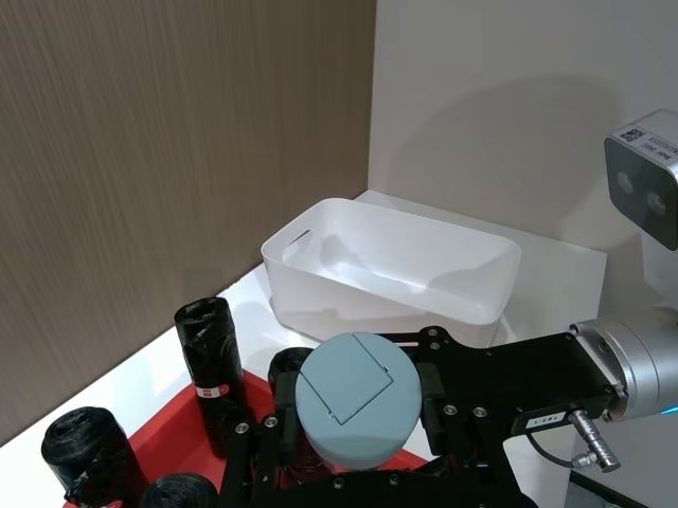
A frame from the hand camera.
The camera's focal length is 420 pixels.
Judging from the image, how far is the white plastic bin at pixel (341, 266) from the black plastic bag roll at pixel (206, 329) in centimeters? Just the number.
36.8
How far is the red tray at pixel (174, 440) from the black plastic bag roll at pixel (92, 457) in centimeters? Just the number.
13.0
